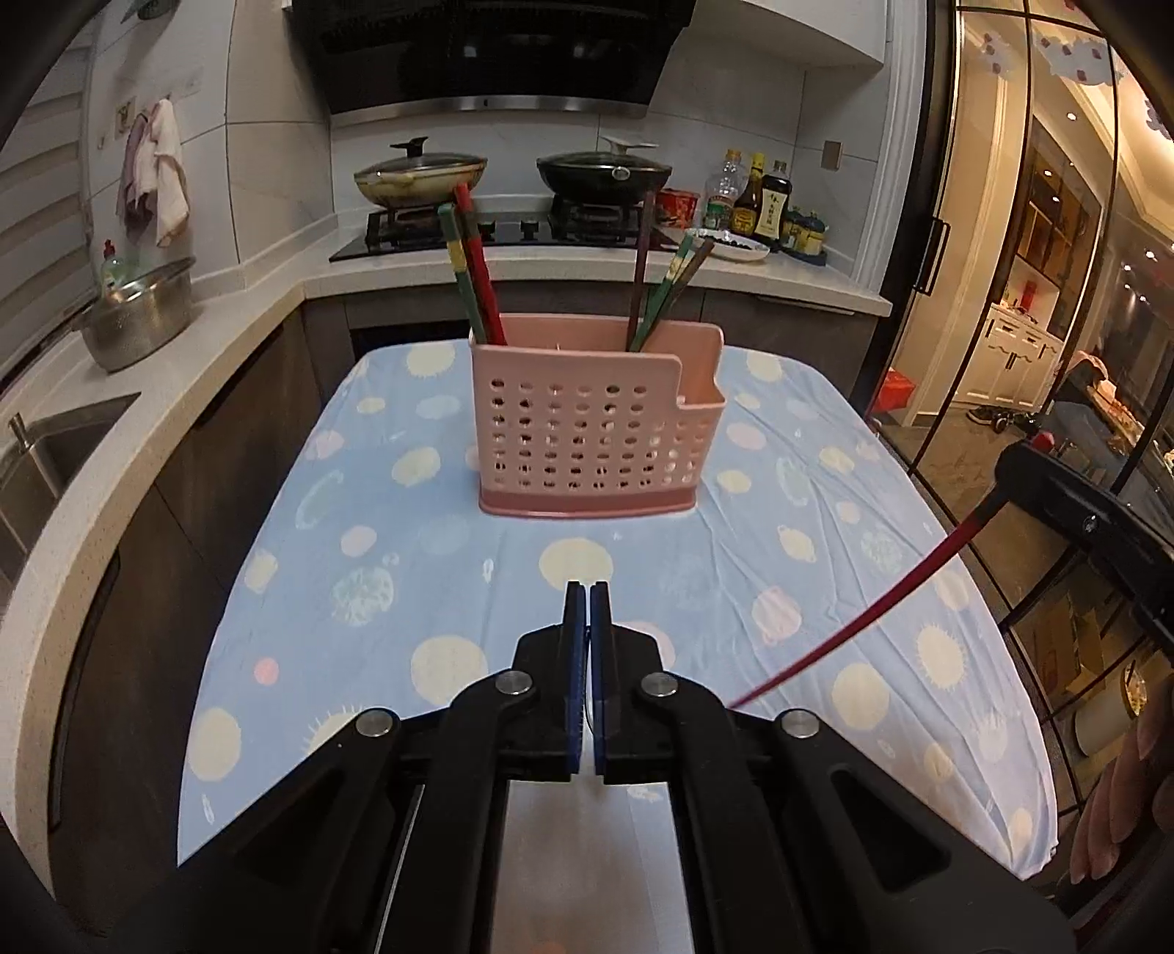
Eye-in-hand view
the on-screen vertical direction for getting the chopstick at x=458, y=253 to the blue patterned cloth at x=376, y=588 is down
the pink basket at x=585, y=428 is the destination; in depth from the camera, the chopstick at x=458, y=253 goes farther
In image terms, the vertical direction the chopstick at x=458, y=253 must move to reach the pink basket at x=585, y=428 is down.
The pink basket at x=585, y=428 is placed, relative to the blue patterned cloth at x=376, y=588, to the right in this shot.
